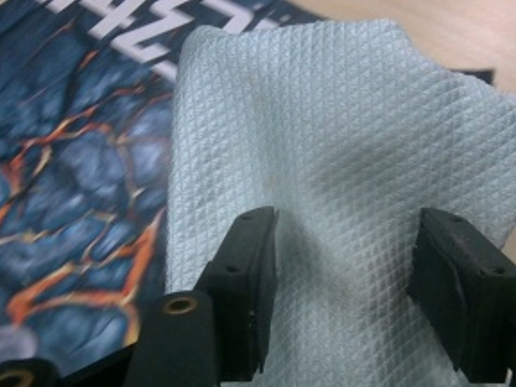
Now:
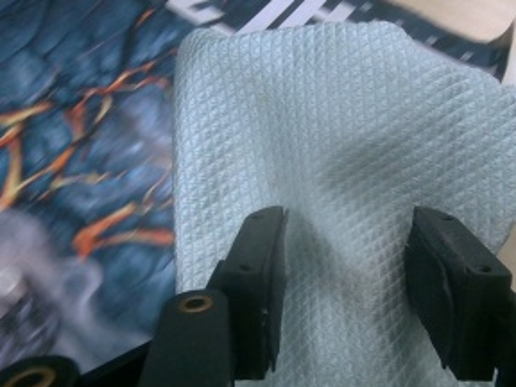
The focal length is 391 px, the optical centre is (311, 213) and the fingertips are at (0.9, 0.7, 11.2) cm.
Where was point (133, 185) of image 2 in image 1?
[71, 242]
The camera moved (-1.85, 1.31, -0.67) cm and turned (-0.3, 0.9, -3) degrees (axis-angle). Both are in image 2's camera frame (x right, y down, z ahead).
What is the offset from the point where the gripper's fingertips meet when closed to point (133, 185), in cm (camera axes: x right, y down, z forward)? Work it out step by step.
Same point in image 1: (71, 242)
Lens distortion: small
With the camera's turn undone = (71, 242) rotated by (0.3, -0.9, 3) degrees = (61, 227)
Parallax in x = 61 - 133 = -72 px
Pixels from centre = 61 - 311 = -250 px
Depth = (focal length * move right - pixels from centre * move ahead) / parallax = (391 * (-1.85) - (-250) * (-0.67)) / (-72) = (-723.35 - 167.5) / (-72) = -890.85 / (-72) = 12.4 cm
Right of the camera = (x - centre x) * depth / focal length = (133 - 311) * 12.4 / 391 = -5.6 cm
Down from the camera = (y - centre y) * depth / focal length = (185 - 213) * 12.4 / 391 = -0.9 cm
Offset = (right, down, depth) - fingertips = (-5.6, -0.9, 12.4) - (0.9, 0.7, 11.2) = (-6.5, -1.6, 1.2) cm
Would the fingertips close on that exact spot? no
